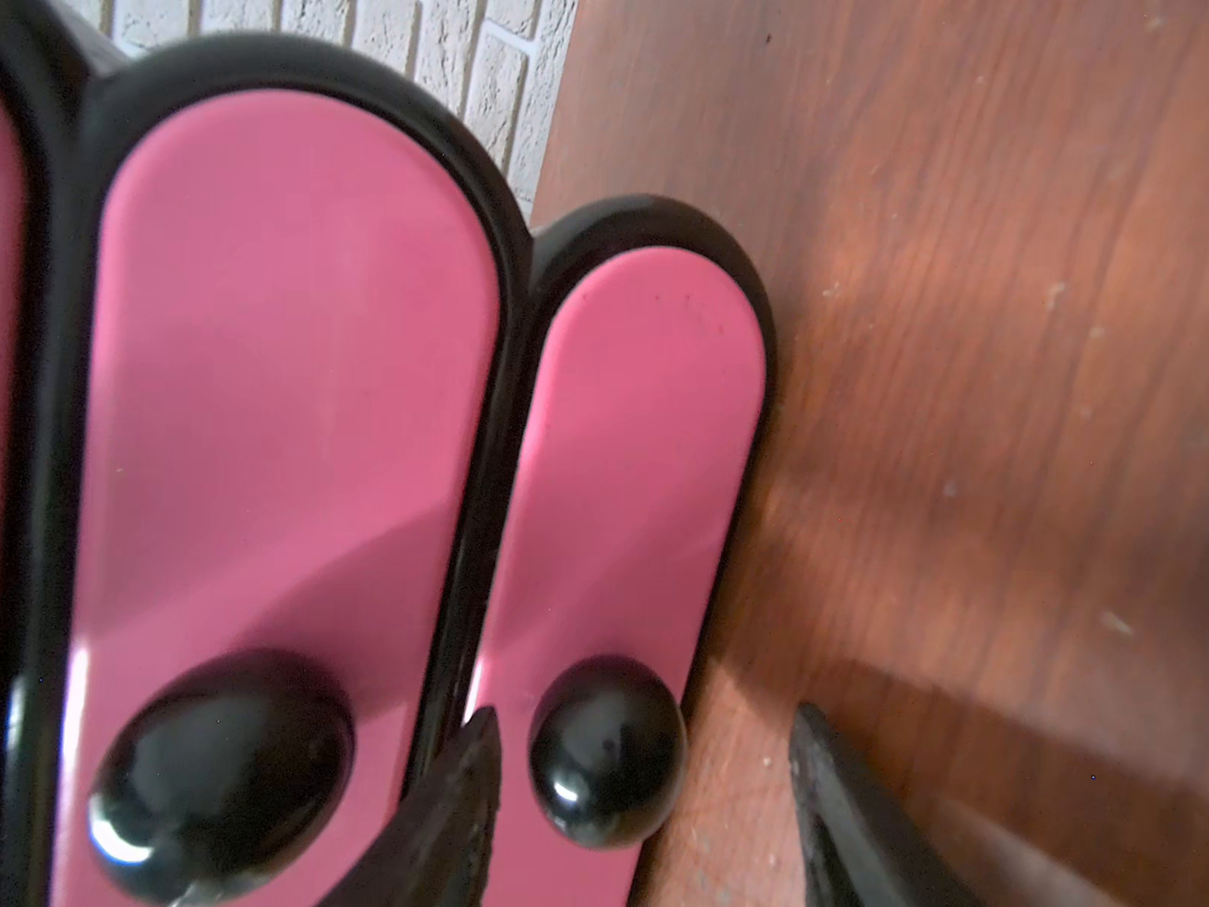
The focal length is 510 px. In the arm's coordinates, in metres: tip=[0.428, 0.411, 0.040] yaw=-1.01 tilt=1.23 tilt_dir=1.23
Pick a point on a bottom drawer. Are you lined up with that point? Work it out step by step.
Bottom drawer: at (645, 439)
Spot straight below the gripper: (650, 735)
Gap right in the image: about 0.014 m
Gap up in the image: about 0.049 m
Image right, in the arm's axes = (cos(yaw), sin(yaw)) = (cos(-1.01), sin(-1.01)) = (0.532, -0.847)
Image up, in the arm's axes = (-sin(yaw), cos(yaw)) = (0.847, 0.532)
Move = gap right * image right + gap up * image up = 0.014 * (0.532, -0.847) + 0.049 * (0.847, 0.532) = (0.049, 0.014) m
New position = tip + move = (0.428, 0.411) + (0.049, 0.014) = (0.477, 0.425) m
Distance to move = sqrt(0.049^2 + 0.014^2) = 0.051 m
Lined up (within 0.02 m)? 0.051 >= 0.02, so no
